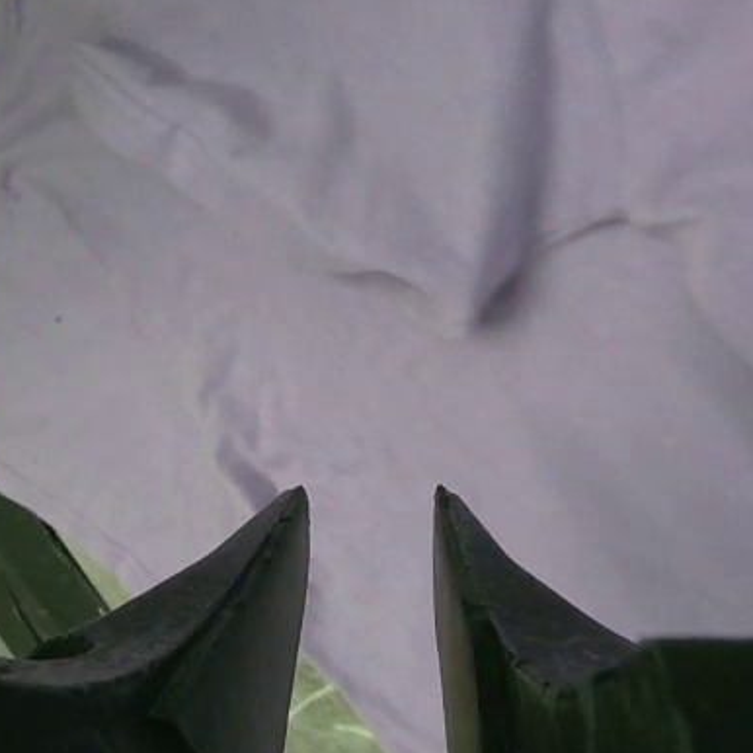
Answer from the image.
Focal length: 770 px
jaw tips to the cloth at (695, 350) forward along the gripper's axis = 7 centimetres
the cloth at (695, 350) left or right of hand = Right
